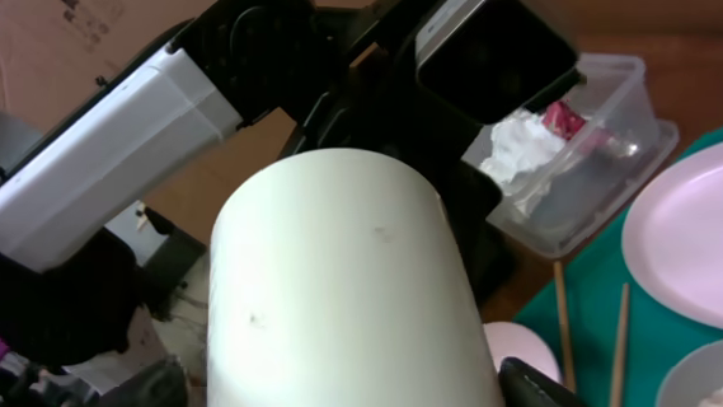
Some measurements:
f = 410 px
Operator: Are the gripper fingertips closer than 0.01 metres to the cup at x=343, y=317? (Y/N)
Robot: N
